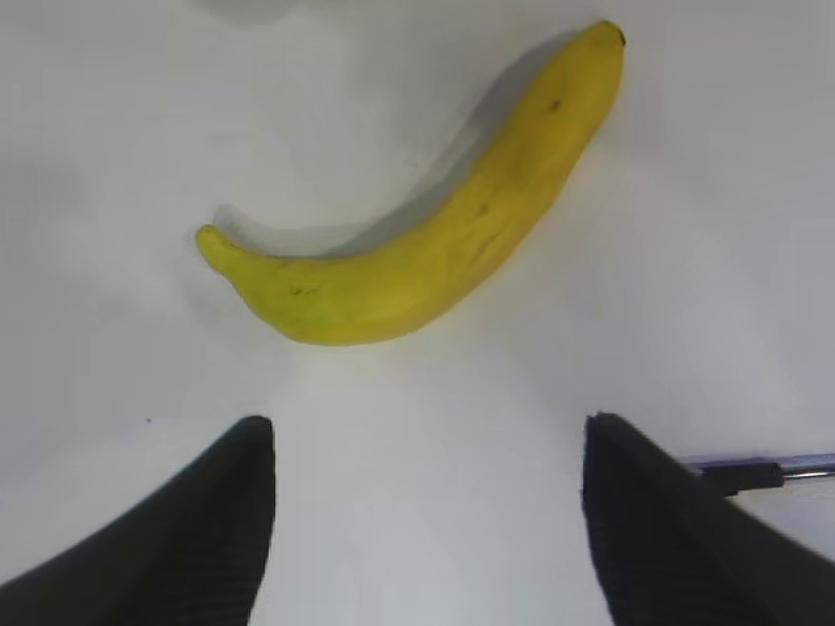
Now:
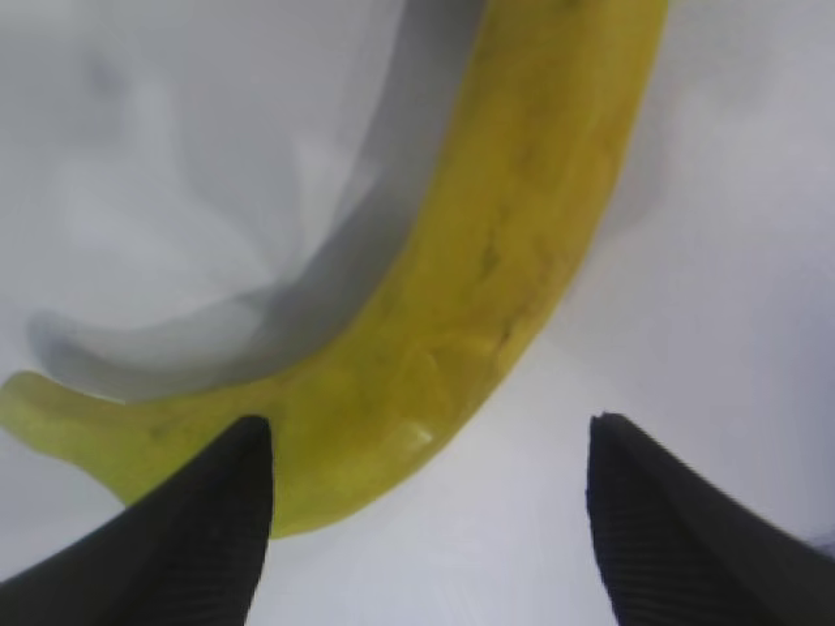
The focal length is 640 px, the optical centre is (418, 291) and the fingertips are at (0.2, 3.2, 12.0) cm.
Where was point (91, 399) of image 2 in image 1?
[245, 249]
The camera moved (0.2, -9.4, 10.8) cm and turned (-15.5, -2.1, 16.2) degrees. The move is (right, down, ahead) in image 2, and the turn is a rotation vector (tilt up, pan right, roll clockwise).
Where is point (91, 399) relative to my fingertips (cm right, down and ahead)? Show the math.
Same point in image 1: (245, 249)
Lens distortion: small
With the camera's turn undone = (245, 249) rotated by (15.5, 2.1, -16.2) degrees = (233, 121)
Shift in y = 121 - 399 = -278 px
Pixels from centre = 121 - 291 = -170 px
Depth = (focal length * move down - pixels from centre * move ahead) / shift = (640 * (-9.4) - (-170) * 10.8) / (-278) = (-6016 - (-1836)) / (-278) = -4180 / (-278) = 15.0 cm
Right of the camera = (x - centre x) * depth / focal length = (91 - 418) * 15.0 / 640 = -7.7 cm
Down from the camera = (y - centre y) * depth / focal length = (399 - 291) * 15.0 / 640 = 2.5 cm
Offset = (right, down, depth) - fingertips = (-7.7, 2.5, 15.0) - (0.2, 3.2, 12.0) = (-7.9, -0.7, 3.0) cm
Between the fingers? no
